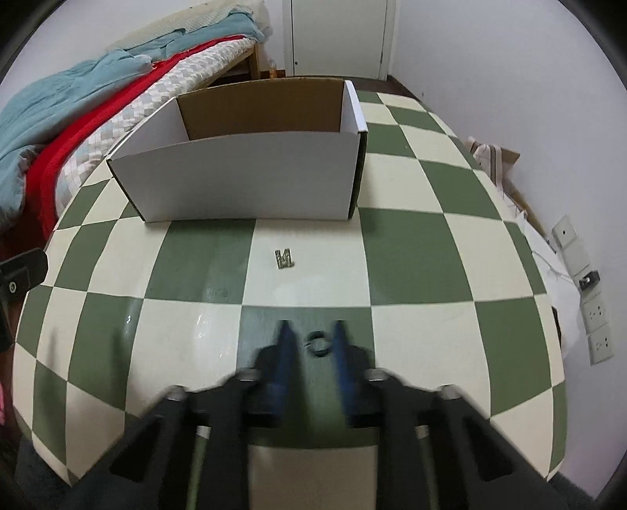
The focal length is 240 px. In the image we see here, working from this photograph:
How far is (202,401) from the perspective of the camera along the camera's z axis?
6.1cm

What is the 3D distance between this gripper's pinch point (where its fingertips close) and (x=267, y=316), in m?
0.03

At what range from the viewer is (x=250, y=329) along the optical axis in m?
0.13

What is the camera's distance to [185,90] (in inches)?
20.33

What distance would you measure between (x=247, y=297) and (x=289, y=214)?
2.49 inches

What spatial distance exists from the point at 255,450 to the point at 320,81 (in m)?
0.27

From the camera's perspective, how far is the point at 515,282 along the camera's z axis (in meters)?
0.14

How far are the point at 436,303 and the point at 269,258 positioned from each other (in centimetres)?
10.8

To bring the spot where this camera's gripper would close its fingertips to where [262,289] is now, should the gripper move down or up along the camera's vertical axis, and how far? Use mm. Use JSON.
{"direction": "up", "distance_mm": 23}

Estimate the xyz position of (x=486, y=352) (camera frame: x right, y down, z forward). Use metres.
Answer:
(0.110, 0.054, 0.116)

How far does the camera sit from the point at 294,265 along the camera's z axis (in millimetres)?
148

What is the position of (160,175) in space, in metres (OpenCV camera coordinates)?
(-0.100, -0.060, 0.129)

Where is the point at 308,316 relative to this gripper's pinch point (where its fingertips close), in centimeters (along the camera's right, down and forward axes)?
(-0.3, -0.9, 0.2)

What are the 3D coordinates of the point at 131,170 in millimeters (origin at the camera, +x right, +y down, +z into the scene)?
(-124, -66, 122)

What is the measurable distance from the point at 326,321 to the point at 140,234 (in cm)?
16.5

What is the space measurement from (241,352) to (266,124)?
0.21 m

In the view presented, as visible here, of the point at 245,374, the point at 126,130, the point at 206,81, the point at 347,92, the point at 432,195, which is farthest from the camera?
the point at 206,81

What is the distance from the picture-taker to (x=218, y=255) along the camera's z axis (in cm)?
15.1

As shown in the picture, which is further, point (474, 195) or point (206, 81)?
point (206, 81)

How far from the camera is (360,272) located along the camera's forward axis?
14.5 centimetres

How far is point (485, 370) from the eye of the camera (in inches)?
4.32

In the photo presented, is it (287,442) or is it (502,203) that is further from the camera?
(502,203)

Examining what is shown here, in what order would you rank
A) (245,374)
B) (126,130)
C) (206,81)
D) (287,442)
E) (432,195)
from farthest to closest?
(206,81) > (126,130) > (432,195) > (287,442) > (245,374)

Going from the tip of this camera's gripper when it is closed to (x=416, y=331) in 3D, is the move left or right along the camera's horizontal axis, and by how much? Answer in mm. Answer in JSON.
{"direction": "right", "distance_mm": 58}

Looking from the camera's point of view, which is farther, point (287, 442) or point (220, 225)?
point (220, 225)

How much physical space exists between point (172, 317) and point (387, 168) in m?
0.21

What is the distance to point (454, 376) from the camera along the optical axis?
0.361 feet
